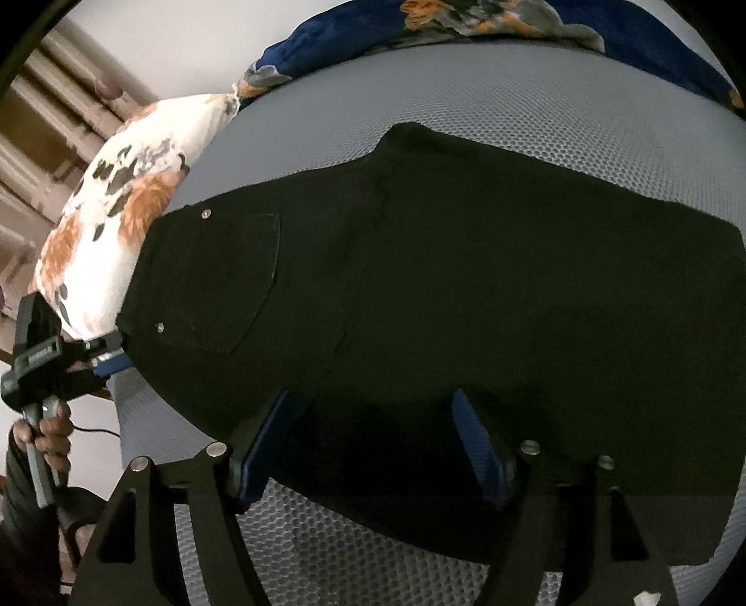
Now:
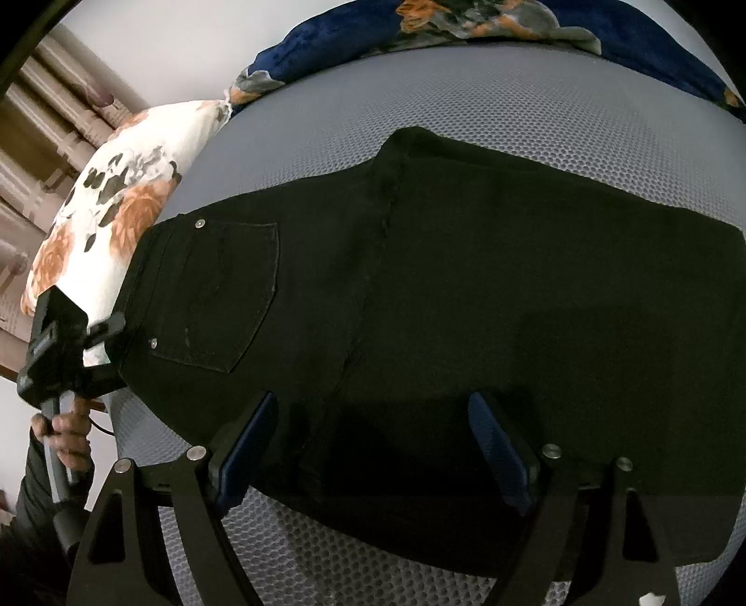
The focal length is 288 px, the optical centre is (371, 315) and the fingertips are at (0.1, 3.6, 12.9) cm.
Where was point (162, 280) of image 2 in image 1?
[169, 268]
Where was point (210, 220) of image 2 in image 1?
[216, 211]
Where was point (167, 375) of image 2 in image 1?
[172, 357]
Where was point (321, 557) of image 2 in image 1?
[327, 543]
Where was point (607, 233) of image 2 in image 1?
[596, 226]
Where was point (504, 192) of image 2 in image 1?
[492, 186]
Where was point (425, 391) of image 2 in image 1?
[412, 380]
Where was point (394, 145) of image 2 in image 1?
[389, 140]
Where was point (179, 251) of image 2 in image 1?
[186, 240]
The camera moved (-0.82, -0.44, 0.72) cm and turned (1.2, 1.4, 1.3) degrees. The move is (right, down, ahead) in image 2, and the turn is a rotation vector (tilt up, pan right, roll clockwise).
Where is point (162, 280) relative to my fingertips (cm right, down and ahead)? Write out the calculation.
In image 1: (169, 268)
Lens distortion: too large to triangulate
Depth by eye ≈ 20.6 cm
Right of the camera ≈ -18.7 cm
Down from the camera ≈ -3.1 cm
Offset = (right, down, depth) - fingertips = (-18.7, -3.1, 20.6) - (0.1, 3.6, 12.9) = (-18.8, -6.7, 7.7) cm
Between the fingers? no
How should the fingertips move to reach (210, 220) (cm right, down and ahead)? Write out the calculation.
In image 1: (216, 211)
Lens distortion: too large to triangulate
Depth by eye ≈ 20.5 cm
Right of the camera ≈ -13.5 cm
Down from the camera ≈ -7.9 cm
Offset = (right, down, depth) - fingertips = (-13.5, -7.9, 20.5) - (0.1, 3.6, 12.9) = (-13.6, -11.5, 7.6) cm
Between the fingers? no
